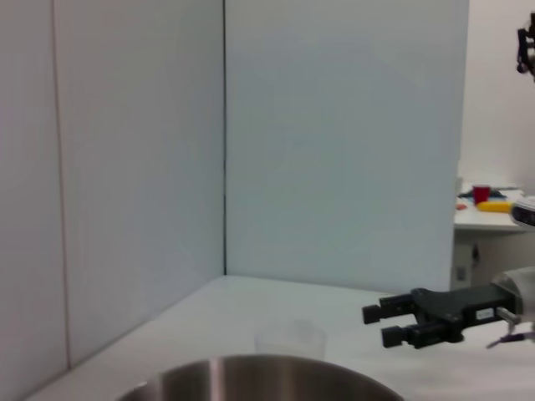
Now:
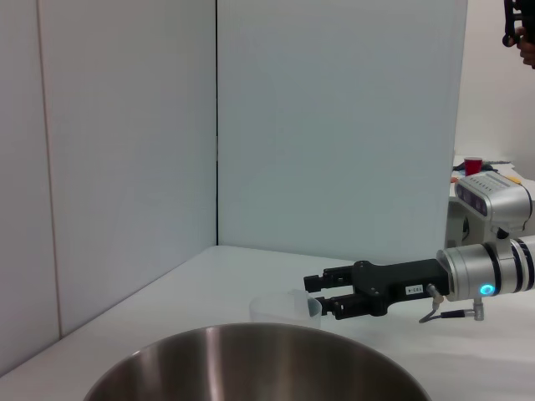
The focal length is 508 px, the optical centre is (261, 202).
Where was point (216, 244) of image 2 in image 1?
[225, 274]
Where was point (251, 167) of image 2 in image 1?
[257, 197]
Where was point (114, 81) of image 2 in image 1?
[124, 117]
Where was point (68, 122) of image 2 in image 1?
[78, 158]
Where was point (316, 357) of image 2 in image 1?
[318, 388]
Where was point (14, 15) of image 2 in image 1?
[28, 58]
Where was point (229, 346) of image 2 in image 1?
[232, 378]
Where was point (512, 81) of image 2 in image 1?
[518, 108]
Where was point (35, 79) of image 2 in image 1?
[48, 118]
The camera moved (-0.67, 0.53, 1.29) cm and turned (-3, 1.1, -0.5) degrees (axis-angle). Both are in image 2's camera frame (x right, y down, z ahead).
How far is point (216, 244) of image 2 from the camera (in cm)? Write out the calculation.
In image 1: (225, 274)
Lens distortion: small
Without the rotation = (225, 274) rotated by (3, -1.1, 0.5) degrees = (215, 247)
Shift in y = 247 − 244 = 3 px, too small to triangulate
Estimated depth ≈ 96.2 cm
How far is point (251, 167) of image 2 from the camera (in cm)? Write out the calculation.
In image 1: (257, 197)
Lens distortion: small
Without the rotation = (257, 197) rotated by (3, -1.1, 0.5) degrees = (247, 170)
Shift in x = 247 − 251 = -4 px, too small to triangulate
Estimated depth ≈ 90.7 cm
